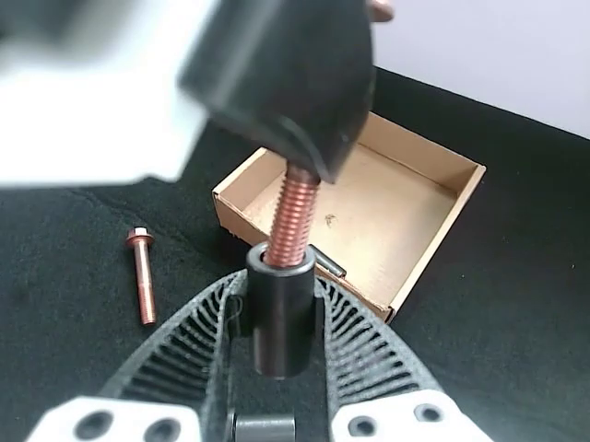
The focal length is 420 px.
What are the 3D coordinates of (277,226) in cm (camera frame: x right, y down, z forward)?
(-0.3, 0.3, 10.9)

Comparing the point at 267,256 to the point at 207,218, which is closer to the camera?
the point at 267,256

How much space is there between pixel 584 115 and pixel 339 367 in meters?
0.43

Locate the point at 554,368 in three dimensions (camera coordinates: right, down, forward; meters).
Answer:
(0.177, 0.103, 0.280)

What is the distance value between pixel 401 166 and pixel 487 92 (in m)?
0.14

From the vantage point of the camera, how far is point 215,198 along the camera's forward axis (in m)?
0.31

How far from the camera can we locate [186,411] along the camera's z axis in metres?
0.07

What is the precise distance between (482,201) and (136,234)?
0.29 metres

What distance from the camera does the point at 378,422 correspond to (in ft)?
0.24

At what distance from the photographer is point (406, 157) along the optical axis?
371mm

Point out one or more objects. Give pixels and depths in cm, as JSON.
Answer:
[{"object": "black sleeve", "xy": [278, 318], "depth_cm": 11.8}]

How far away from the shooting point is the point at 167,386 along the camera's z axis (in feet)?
0.28

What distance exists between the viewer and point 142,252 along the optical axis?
313 millimetres

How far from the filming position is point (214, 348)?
0.318ft

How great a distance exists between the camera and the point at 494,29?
0.39 metres

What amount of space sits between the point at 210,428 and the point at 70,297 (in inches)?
10.48

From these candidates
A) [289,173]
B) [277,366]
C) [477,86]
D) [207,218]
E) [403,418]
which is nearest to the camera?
[403,418]

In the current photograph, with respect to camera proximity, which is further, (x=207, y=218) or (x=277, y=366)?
(x=207, y=218)
